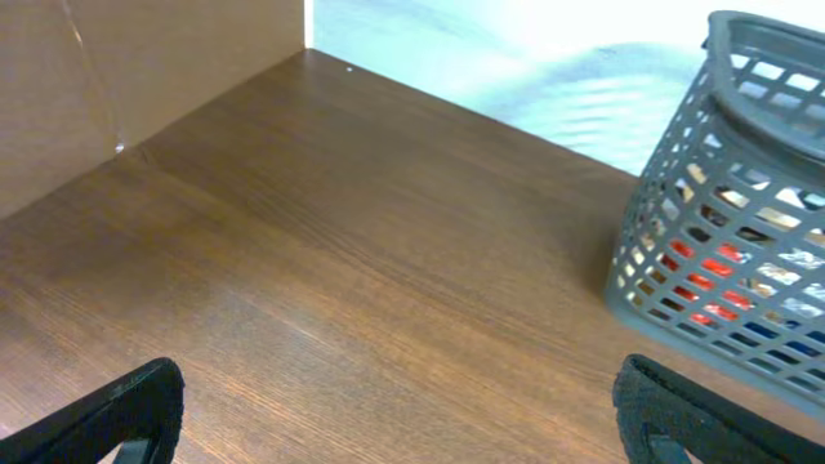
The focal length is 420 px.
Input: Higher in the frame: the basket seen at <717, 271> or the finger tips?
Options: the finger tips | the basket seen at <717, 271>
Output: the basket seen at <717, 271>
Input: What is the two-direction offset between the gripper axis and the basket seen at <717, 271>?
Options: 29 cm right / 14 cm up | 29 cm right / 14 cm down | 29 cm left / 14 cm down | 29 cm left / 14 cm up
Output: 29 cm right / 14 cm down
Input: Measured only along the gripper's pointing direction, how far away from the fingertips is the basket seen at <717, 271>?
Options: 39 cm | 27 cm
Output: 27 cm
